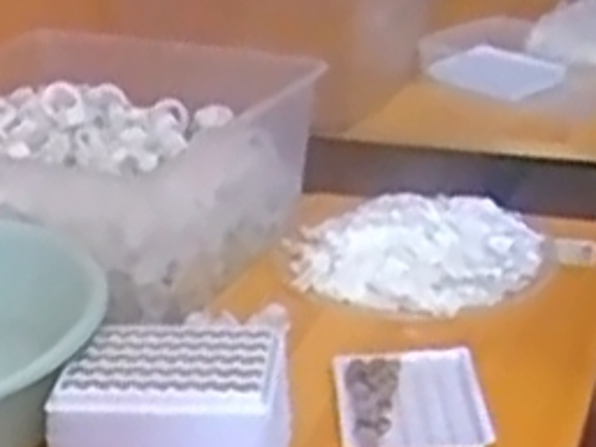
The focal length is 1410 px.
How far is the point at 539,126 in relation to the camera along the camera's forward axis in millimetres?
1413

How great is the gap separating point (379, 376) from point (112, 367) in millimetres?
206

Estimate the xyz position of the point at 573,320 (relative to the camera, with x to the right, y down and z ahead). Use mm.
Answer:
(210, 74, 1059)

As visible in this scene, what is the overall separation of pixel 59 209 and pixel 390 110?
1.605 ft

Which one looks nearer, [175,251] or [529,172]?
[175,251]

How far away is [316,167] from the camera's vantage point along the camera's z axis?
1494mm

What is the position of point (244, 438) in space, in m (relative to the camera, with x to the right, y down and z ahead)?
(-0.031, 0.124, 0.803)

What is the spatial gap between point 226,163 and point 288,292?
0.110m

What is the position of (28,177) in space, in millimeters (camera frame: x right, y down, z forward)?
(-192, -33, 1023)

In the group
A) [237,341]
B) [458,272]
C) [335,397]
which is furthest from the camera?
[458,272]

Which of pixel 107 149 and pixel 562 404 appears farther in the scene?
pixel 107 149

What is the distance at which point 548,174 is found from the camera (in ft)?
4.647

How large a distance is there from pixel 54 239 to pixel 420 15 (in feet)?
2.118

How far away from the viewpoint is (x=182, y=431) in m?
0.803

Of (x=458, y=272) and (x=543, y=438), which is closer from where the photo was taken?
(x=543, y=438)

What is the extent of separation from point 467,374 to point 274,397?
180mm

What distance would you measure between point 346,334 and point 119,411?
0.969 feet

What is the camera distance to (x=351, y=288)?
106.7cm

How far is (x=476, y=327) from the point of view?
102.0 centimetres

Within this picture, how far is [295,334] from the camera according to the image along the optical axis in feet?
3.551

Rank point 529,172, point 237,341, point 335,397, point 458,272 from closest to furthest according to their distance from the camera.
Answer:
point 237,341 < point 335,397 < point 458,272 < point 529,172

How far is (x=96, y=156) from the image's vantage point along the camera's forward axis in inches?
43.50

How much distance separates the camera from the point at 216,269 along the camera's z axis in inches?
42.43
